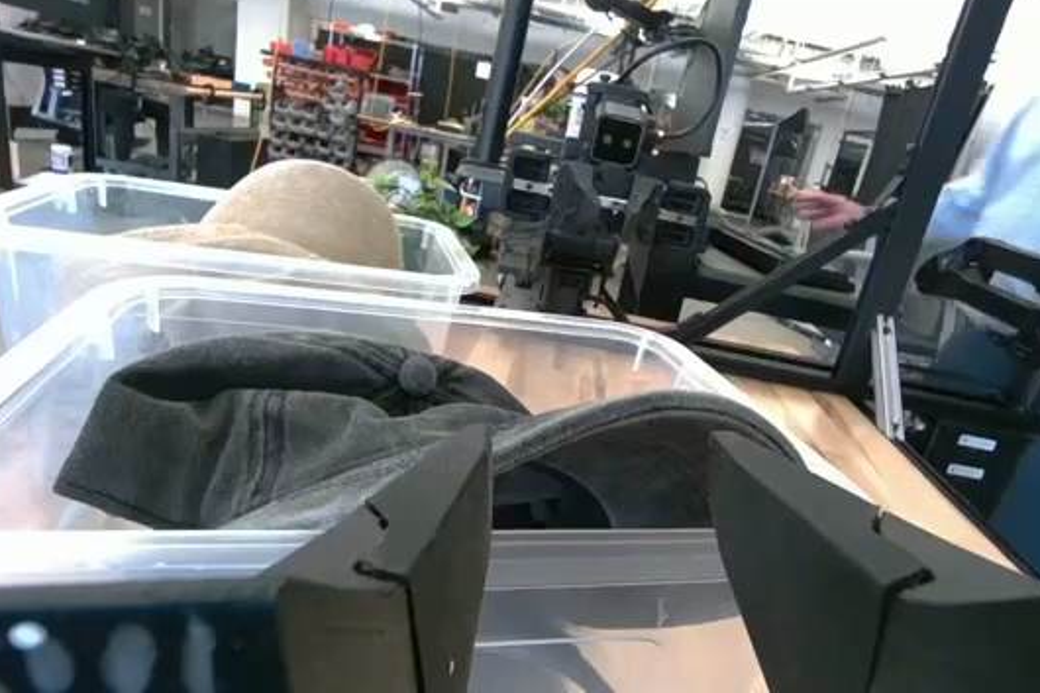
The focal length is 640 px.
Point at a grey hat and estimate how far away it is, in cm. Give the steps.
Pixel: (252, 430)
Edges: (83, 430), (778, 430)
Span in pixels = 778 - 83 = 695 px
Physical span ~ 20.0 cm
Depth = focal length * physical span / span in pixels = 640 * 20.0 / 695 = 18.4 cm
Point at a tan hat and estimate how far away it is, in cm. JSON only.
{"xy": [303, 211], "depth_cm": 38.1}
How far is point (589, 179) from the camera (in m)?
0.55
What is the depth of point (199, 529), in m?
0.18
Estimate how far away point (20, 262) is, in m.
0.29
